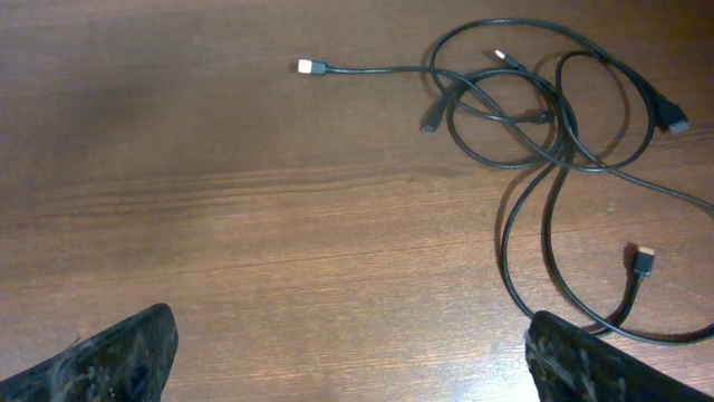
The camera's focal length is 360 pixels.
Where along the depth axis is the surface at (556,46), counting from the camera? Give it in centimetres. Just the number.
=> 44.8
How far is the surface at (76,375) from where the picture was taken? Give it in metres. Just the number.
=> 0.062
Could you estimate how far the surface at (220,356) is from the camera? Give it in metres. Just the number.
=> 0.342
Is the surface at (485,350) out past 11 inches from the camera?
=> Yes.
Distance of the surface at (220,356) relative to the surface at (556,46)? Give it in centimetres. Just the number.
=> 52.0
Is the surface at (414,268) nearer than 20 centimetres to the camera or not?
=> No.
